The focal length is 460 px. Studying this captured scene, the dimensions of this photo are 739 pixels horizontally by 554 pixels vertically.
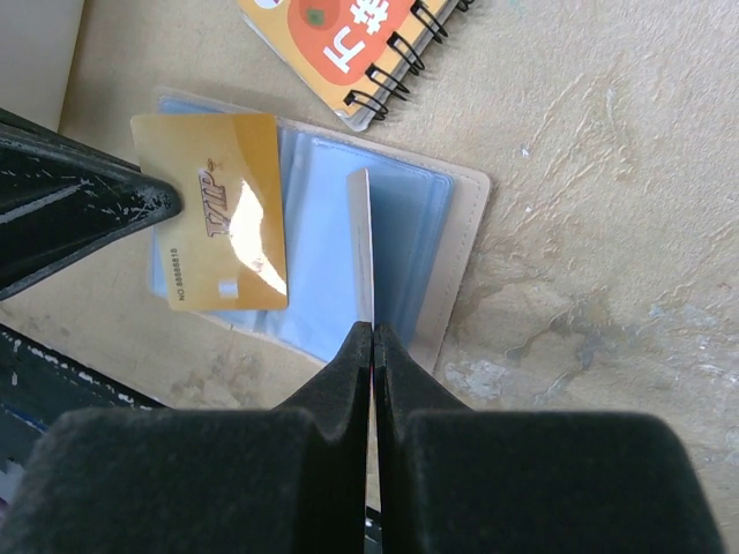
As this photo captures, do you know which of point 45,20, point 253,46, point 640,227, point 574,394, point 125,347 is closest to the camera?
point 640,227

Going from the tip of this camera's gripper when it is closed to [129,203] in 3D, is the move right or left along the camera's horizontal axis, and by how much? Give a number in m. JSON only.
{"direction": "left", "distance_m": 0.094}

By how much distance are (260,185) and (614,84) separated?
134mm

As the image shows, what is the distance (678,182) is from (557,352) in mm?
70

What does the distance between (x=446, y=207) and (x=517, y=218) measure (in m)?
0.027

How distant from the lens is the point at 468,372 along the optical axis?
0.611ft

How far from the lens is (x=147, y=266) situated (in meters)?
0.252

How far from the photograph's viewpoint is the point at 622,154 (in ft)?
0.479

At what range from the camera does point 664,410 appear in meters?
0.158

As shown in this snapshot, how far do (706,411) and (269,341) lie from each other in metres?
0.181

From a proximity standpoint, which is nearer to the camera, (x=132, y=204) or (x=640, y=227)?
(x=640, y=227)

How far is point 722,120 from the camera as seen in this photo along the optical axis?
13.3 cm

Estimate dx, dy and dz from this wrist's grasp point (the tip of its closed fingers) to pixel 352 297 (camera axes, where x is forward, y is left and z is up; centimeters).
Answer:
(4.3, 0.9, 1.0)

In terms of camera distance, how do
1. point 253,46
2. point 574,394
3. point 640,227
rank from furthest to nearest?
point 253,46 → point 574,394 → point 640,227

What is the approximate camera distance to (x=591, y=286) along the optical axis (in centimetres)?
15.9

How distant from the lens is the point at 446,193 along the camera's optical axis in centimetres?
17.2

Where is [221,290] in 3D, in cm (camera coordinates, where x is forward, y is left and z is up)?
(20.5, 7.1, -0.3)

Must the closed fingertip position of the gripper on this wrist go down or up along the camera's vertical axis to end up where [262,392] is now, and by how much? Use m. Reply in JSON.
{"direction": "down", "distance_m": 0.042}

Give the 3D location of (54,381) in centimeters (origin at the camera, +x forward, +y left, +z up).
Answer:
(31.3, 22.6, -6.9)

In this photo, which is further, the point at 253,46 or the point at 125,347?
the point at 125,347

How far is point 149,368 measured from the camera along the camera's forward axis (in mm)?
272

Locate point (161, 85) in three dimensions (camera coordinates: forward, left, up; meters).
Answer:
(0.218, 0.105, 0.096)

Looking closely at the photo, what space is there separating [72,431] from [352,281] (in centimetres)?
15.8

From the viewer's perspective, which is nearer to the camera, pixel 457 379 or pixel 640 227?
pixel 640 227

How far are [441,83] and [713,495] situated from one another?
17.6cm

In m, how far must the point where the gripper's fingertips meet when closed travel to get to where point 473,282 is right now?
0.050

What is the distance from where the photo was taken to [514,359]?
17.7 centimetres
